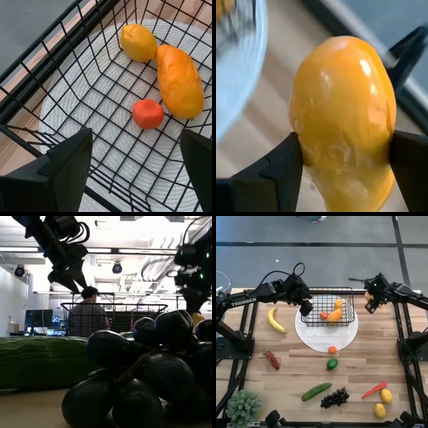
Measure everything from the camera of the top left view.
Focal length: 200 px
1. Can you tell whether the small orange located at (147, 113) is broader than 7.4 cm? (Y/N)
N
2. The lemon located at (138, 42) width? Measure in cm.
Approximately 5.6 cm
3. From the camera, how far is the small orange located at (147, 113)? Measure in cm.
Approximately 26.4 cm
